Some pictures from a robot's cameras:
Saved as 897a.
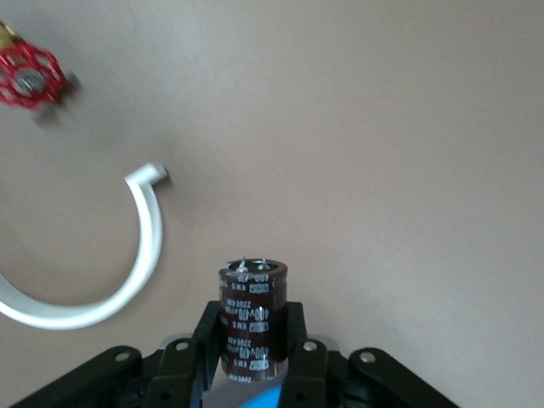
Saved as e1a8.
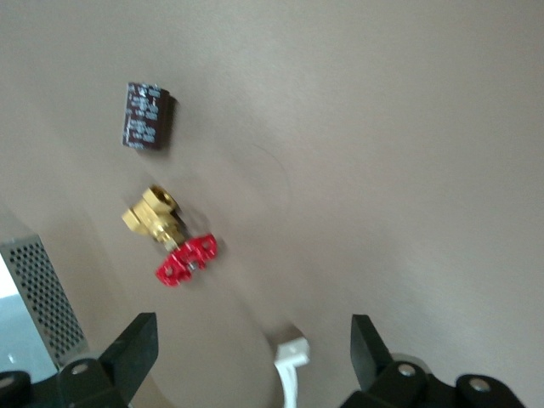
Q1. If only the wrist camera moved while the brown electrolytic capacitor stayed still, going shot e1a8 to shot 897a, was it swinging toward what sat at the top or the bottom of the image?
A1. the top

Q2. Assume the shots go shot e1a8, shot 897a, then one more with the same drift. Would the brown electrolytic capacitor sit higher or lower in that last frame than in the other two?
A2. lower

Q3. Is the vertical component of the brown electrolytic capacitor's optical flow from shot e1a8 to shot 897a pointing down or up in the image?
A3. down

